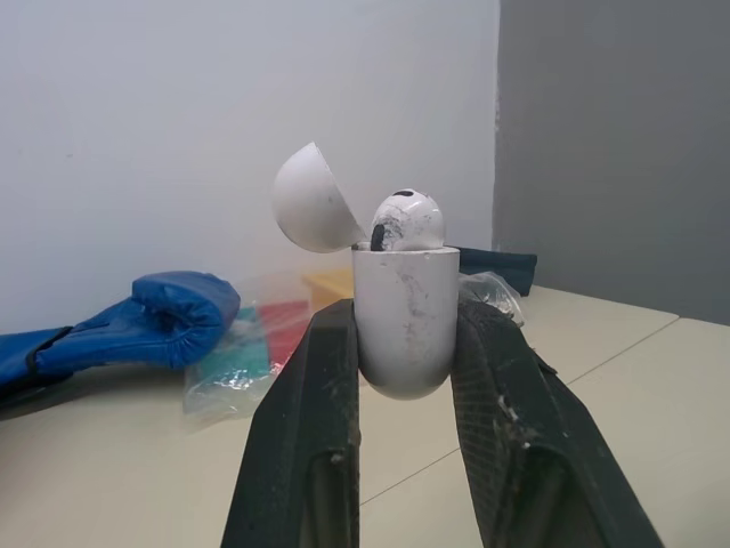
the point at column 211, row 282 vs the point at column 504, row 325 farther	point at column 211, row 282
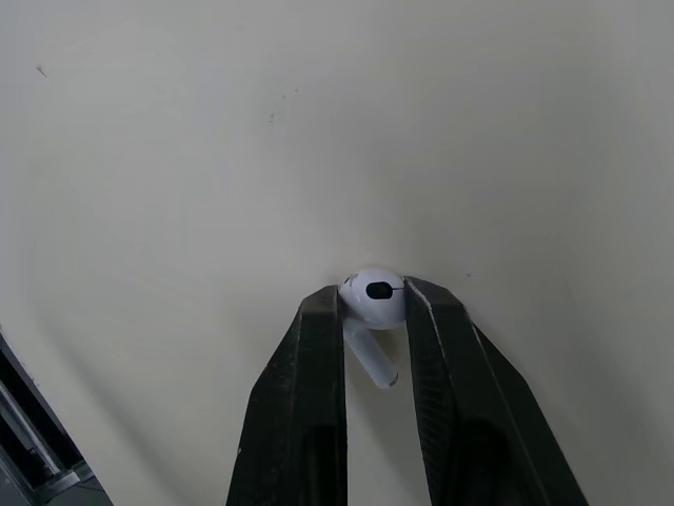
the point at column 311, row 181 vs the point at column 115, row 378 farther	point at column 115, row 378
